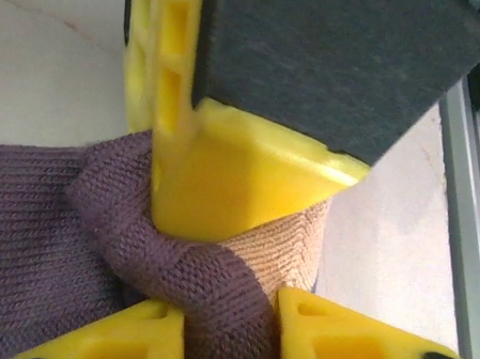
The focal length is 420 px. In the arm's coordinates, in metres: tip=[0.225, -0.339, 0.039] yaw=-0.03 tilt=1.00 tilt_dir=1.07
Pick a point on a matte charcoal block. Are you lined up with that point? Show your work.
Matte charcoal block: pixel (333, 19)
Where the gripper would land if lowered straight down: (177, 316)
Offset right in the image ≈ -0.019 m (measured in the arm's xy plane; from this camera angle, the point appears right of the landing spot)
Offset up in the image ≈ 0.035 m
Image right, in the arm's axes = (cos(yaw), sin(yaw)) = (cos(-0.03), sin(-0.03)) = (1.000, -0.030)
Image up, in the arm's axes = (-sin(yaw), cos(yaw)) = (0.030, 1.000)
Move = offset right * image right + offset up * image up = -0.019 * (1.000, -0.030) + 0.035 * (0.030, 1.000) = (-0.018, 0.036) m
Target = tip + move = (0.225, -0.339) + (-0.018, 0.036) = (0.207, -0.303) m
Length of the move = sqrt((-0.018)^2 + 0.036^2) = 0.040 m
Lined up (within 0.02 m)? 0.040 >= 0.02, so no
